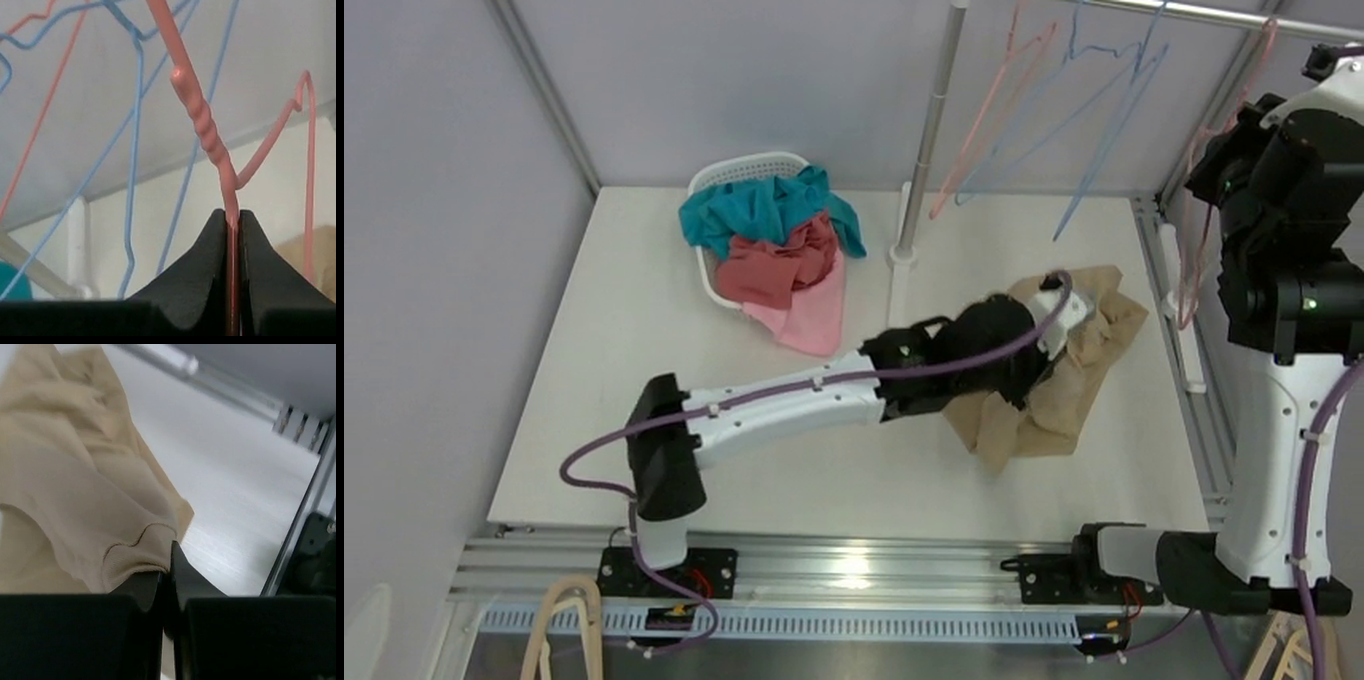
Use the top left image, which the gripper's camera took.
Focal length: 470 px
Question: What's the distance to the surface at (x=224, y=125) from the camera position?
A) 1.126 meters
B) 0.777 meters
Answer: B

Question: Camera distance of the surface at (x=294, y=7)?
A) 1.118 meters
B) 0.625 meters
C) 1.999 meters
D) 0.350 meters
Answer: B

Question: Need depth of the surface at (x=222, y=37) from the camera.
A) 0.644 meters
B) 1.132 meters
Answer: A

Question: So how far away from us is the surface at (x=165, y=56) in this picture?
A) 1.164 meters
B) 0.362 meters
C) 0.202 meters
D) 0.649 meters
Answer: D

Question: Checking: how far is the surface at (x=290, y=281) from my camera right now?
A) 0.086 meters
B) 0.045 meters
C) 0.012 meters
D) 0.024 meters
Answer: A

